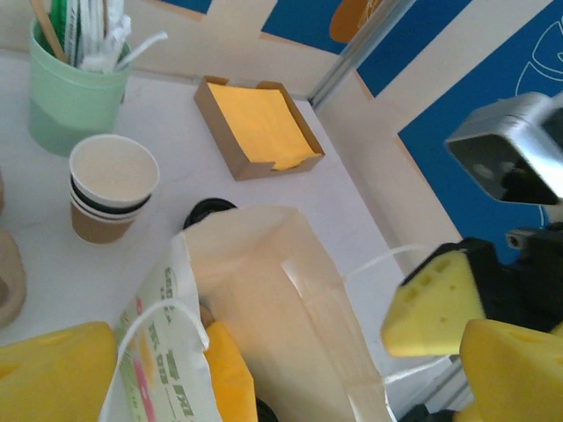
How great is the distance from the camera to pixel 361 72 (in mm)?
878

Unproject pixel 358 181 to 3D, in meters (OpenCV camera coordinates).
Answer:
(0.201, -0.076, 0.912)

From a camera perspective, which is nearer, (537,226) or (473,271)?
(473,271)

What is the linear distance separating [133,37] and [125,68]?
0.250m

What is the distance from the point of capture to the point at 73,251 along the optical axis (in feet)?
1.393

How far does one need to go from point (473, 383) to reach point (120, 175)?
1.186ft

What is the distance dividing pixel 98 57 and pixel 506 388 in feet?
1.397

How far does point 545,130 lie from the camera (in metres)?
0.124

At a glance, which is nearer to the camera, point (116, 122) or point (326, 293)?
point (326, 293)

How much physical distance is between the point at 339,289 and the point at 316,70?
75.5 cm

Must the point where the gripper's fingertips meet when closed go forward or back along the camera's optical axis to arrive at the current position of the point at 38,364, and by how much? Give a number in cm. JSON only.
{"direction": "back", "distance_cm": 2.5}

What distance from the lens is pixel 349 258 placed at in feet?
2.280

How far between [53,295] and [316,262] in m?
0.311

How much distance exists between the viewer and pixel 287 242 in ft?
0.983

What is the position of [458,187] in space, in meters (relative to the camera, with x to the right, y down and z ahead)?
(0.374, -0.048, 0.727)

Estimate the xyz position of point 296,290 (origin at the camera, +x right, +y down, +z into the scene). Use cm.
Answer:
(1.2, 7.1, 30.8)

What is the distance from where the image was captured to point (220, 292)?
1.323ft

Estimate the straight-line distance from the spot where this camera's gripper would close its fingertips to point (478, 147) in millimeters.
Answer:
114

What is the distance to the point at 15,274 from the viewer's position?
31.3cm

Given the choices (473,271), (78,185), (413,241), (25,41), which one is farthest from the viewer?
(413,241)

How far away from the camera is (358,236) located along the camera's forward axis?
746 millimetres

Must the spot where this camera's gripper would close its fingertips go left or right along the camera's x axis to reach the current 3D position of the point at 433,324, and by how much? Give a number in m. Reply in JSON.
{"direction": "right", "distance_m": 0.076}

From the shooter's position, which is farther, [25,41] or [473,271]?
[25,41]

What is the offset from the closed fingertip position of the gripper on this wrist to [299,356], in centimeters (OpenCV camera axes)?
(1.5, 10.0, 22.6)

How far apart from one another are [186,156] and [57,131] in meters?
0.199

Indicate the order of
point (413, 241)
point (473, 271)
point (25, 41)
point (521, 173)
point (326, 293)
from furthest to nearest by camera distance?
1. point (413, 241)
2. point (25, 41)
3. point (326, 293)
4. point (473, 271)
5. point (521, 173)

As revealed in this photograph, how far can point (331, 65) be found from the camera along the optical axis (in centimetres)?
90.1
